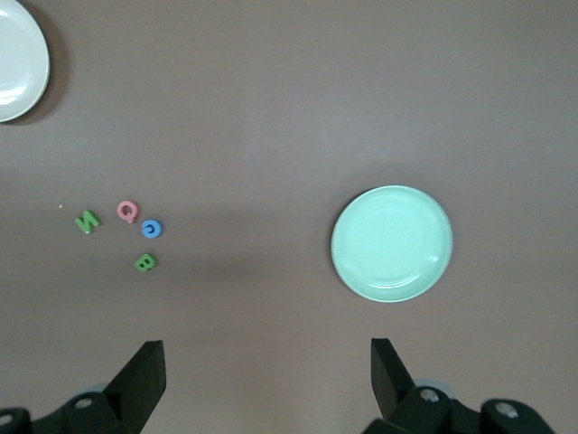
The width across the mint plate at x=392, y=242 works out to 20 centimeters.
